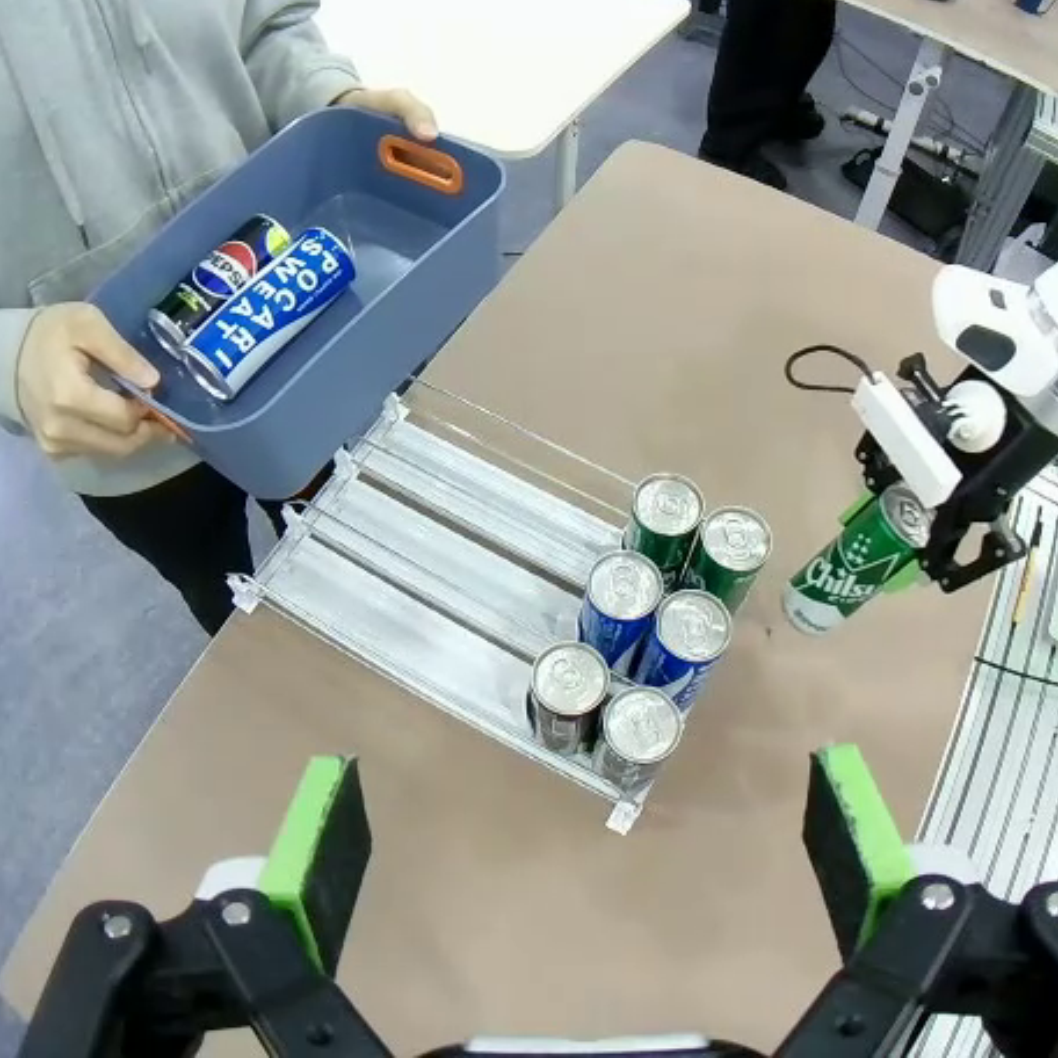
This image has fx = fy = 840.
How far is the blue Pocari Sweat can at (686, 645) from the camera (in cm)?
56.0
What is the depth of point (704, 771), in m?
0.64
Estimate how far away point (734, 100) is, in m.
2.13
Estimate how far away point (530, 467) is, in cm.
76.6
